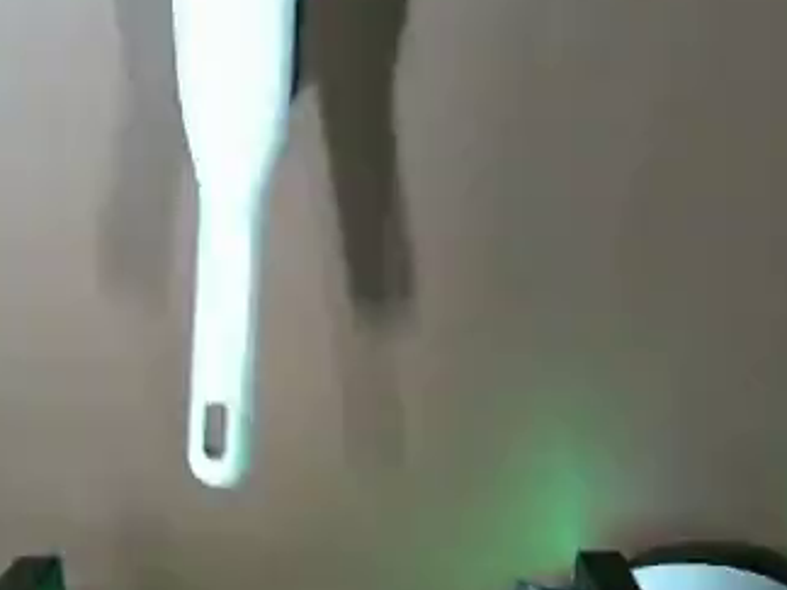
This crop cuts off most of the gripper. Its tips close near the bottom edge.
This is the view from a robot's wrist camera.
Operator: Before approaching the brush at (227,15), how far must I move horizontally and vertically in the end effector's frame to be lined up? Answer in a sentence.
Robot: To center the brush at (227,15) on the tool axis, the gripper moves 0.040 meters to the left and 0.108 meters up.
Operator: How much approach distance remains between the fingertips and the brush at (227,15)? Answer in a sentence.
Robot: Moving straight along its axis, the tool tip reaches the level of the brush at (227,15) after 0.151 meters.
